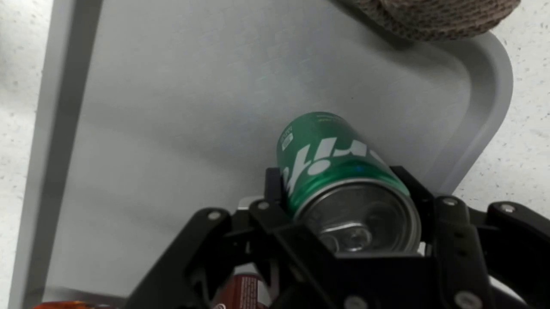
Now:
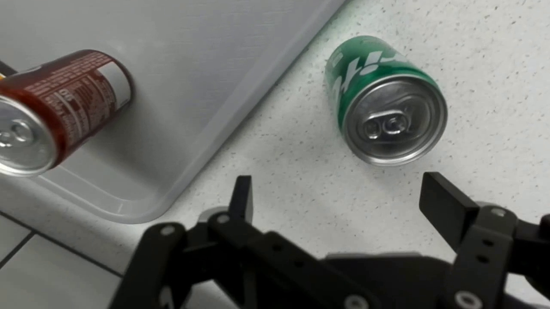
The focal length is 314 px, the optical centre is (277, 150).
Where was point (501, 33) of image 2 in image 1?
out of view
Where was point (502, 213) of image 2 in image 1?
on the gripper
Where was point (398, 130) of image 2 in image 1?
moved
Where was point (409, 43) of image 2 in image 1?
[510, 191]
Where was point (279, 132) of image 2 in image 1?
hidden
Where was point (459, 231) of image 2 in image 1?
on the gripper
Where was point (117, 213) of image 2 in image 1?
out of view
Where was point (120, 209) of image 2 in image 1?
out of view
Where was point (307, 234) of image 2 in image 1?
out of view
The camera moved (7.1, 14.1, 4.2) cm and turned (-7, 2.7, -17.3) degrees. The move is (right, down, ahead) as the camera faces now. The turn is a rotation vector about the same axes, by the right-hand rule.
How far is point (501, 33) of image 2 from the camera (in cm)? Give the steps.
Same point in image 1: out of view, so can't triangulate
Depth ≈ 23.7 cm
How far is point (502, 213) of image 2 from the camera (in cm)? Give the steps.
Same point in image 1: it moves with the camera, so can't triangulate
Depth ≈ 11.3 cm
